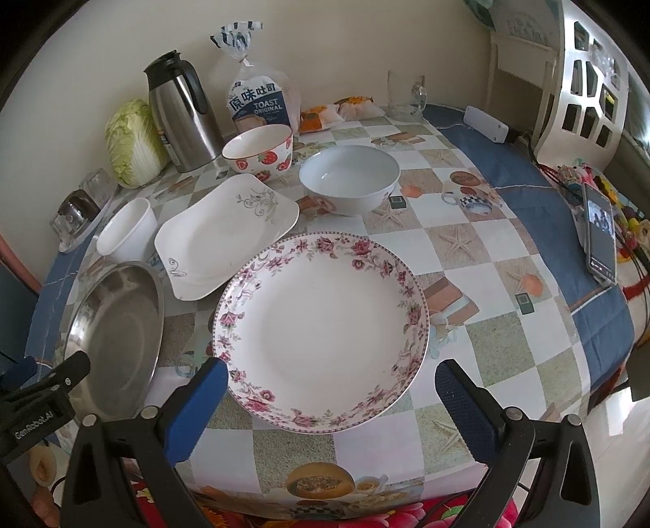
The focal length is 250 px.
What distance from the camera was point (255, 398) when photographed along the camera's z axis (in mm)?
175

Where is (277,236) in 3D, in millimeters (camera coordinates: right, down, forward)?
(-54, -52, 253)

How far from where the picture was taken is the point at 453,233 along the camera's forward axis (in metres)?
0.26

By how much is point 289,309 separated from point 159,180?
50.1cm

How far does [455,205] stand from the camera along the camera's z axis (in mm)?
286

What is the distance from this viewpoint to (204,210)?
0.31 metres

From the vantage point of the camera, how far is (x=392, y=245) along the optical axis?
0.855ft

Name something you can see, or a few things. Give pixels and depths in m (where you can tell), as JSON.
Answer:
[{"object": "phone", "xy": [601, 231]}, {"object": "white power strip", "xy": [486, 127], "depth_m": 0.385}, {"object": "floral round plate", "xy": [321, 329], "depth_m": 0.215}, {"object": "pale round bowl", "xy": [349, 178], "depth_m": 0.292}, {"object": "strawberry bowl", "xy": [260, 150]}, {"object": "square white plate", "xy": [228, 231], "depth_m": 0.297}]

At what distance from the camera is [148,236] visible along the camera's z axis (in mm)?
282

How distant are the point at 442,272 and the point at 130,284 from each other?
0.40 metres

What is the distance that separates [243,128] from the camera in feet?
1.32

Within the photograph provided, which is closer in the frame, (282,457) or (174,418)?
(174,418)

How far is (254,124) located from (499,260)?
47.4 cm

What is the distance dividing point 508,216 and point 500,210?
1.4cm

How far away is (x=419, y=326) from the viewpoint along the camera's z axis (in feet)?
0.61

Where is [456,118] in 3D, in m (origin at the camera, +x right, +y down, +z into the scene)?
(0.300, -0.399, 0.436)

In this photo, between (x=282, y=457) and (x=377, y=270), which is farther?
(x=377, y=270)

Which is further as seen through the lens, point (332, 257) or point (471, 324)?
point (332, 257)
